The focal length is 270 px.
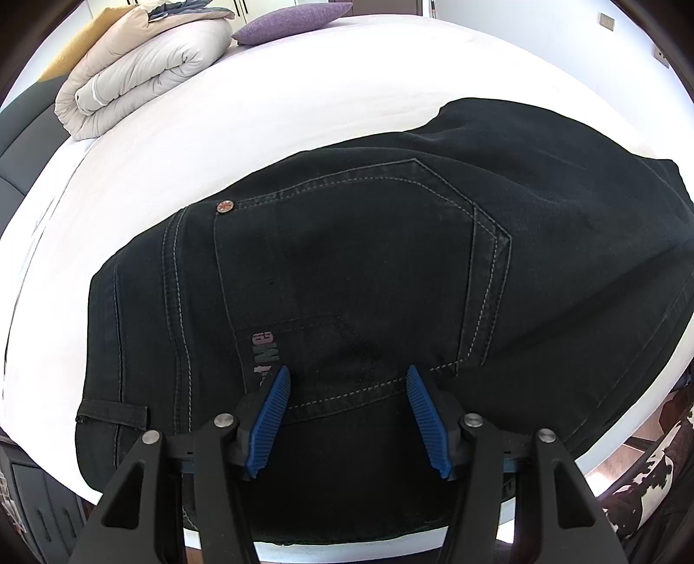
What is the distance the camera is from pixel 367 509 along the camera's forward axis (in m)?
0.123

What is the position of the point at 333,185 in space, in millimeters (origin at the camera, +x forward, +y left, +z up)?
(168, 11, 76)

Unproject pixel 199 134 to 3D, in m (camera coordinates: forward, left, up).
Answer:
(0.275, 0.208, 0.227)

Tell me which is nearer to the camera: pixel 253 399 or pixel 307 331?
pixel 253 399

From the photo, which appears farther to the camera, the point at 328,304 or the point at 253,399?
the point at 328,304

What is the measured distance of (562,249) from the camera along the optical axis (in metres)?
0.143

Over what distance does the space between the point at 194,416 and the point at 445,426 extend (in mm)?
146

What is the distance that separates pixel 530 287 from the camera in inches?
5.52

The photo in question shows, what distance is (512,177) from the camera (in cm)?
16.6

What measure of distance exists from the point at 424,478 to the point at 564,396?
0.103m

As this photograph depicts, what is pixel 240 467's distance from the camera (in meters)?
0.066

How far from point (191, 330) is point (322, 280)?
0.310ft

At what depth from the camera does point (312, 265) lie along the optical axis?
160 mm

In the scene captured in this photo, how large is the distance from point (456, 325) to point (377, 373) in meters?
0.054

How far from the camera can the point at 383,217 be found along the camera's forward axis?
6.36 inches

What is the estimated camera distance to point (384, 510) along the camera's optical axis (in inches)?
4.80

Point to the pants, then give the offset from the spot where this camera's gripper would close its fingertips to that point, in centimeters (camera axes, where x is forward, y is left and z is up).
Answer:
(368,268), offset (2.7, -1.1, 5.3)
